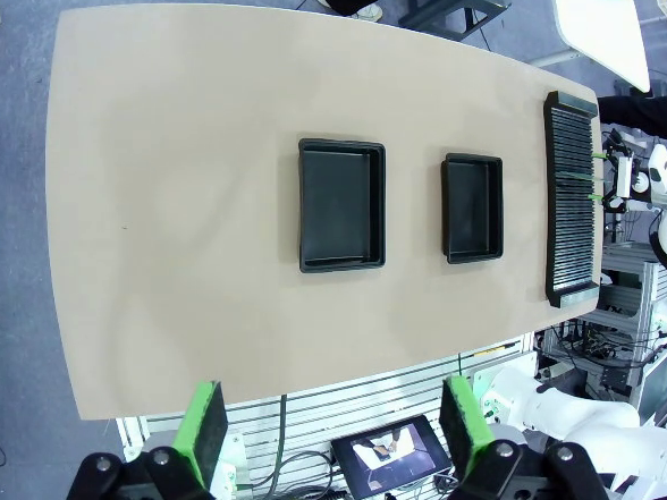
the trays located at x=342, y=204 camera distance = 62 centimeters
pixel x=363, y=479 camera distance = 76 centimeters
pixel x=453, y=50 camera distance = 67 centimeters
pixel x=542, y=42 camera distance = 204 centimeters
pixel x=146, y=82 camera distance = 48 centimeters
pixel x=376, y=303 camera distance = 66 centimeters
